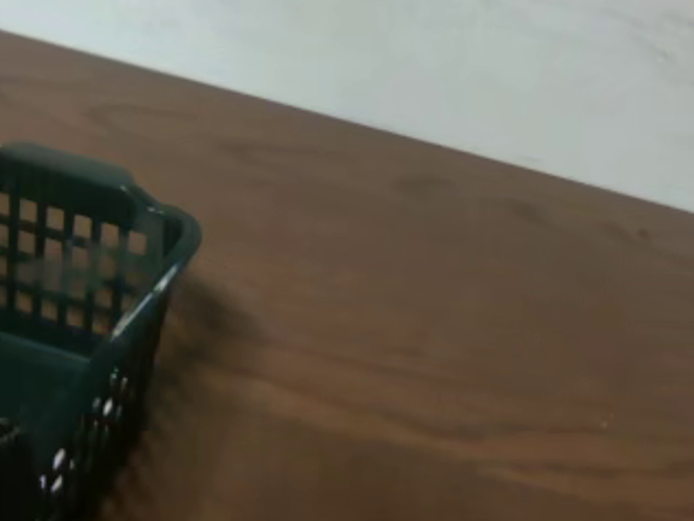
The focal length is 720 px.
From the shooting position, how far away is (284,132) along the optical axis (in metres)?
0.577

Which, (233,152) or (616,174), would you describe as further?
(616,174)

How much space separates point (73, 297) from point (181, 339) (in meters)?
0.060

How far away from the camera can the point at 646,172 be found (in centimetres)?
60.9

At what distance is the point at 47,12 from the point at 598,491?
56.3 cm

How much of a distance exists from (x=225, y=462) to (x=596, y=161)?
440 millimetres

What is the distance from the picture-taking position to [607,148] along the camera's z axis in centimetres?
60.1

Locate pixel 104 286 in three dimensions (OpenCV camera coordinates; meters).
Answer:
(-0.105, 0.011, 0.314)

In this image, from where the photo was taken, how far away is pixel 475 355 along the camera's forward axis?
1.298 feet

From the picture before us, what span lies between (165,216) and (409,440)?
151 millimetres

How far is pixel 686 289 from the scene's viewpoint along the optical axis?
1.664ft

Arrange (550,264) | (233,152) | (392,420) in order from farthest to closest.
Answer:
1. (233,152)
2. (550,264)
3. (392,420)

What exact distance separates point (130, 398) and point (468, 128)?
409 mm

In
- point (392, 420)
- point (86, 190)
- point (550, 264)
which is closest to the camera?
point (86, 190)

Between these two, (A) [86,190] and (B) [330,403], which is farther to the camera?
(B) [330,403]

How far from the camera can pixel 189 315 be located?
1.222ft

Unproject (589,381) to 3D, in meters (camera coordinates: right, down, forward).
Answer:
(0.135, 0.067, 0.396)

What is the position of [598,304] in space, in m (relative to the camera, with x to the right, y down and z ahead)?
(0.165, 0.029, 0.465)

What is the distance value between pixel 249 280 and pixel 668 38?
385 mm

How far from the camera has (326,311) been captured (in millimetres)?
400

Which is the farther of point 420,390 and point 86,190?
point 420,390

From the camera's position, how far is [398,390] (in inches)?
14.17

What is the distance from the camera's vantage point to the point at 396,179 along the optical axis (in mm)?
552
